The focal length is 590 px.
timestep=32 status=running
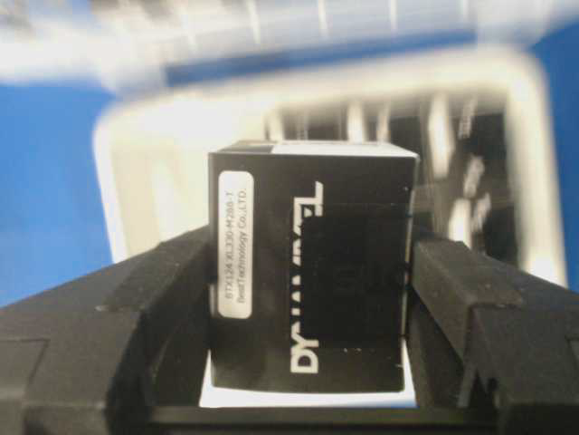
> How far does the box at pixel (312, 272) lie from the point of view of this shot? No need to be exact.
14 centimetres.
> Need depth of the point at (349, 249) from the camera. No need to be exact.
13 centimetres.
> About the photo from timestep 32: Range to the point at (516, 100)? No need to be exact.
35 centimetres.
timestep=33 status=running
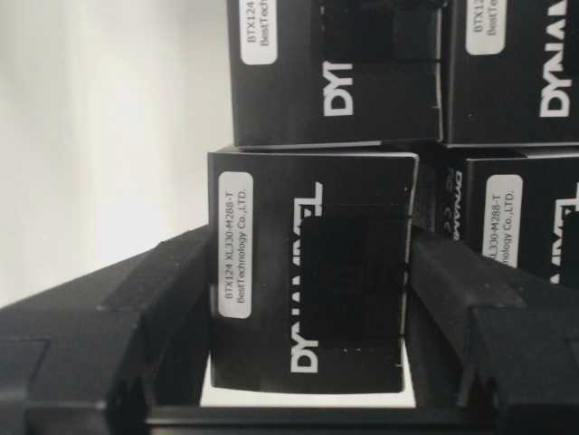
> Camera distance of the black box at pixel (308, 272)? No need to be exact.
14 centimetres.
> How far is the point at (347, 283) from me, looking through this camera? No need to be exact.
14 centimetres.
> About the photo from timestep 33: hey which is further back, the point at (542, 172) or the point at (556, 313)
The point at (542, 172).
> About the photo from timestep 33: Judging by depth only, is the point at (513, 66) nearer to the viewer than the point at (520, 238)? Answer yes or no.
Yes.
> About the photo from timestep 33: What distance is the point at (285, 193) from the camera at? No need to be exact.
14 centimetres.
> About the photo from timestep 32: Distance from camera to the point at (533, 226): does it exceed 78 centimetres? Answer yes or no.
No.
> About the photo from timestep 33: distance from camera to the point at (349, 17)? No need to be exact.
13 centimetres.
